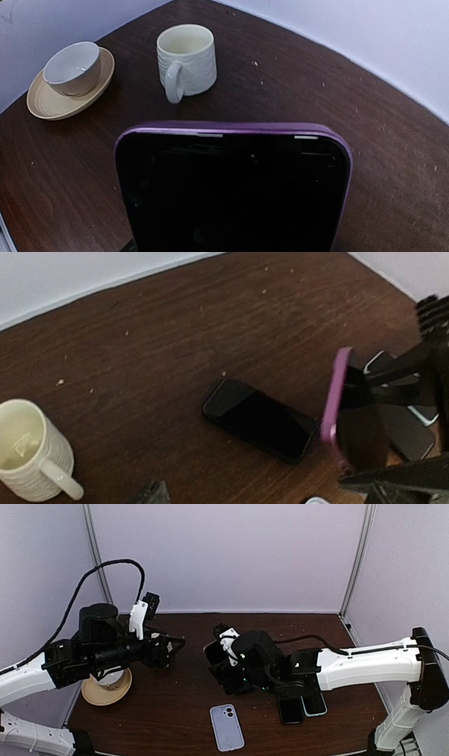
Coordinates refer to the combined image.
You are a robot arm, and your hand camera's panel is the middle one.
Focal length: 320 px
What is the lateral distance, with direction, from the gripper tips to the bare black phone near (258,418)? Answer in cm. Roughly 1.2 cm to the left.
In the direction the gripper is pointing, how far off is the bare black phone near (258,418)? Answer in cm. I'd say 27.9 cm.
